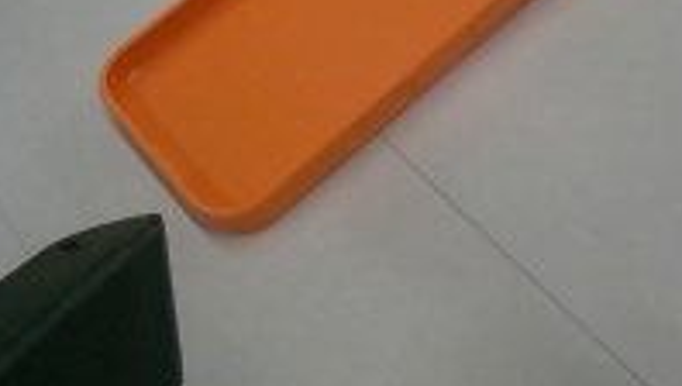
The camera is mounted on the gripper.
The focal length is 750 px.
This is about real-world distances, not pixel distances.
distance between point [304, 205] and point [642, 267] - 8.9 centimetres
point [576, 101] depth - 19.5 centimetres
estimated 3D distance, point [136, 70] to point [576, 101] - 13.1 centimetres
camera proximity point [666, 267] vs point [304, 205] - point [666, 267]
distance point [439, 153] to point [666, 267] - 6.6 centimetres
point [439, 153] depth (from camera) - 20.0 centimetres
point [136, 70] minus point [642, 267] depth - 6.7 centimetres
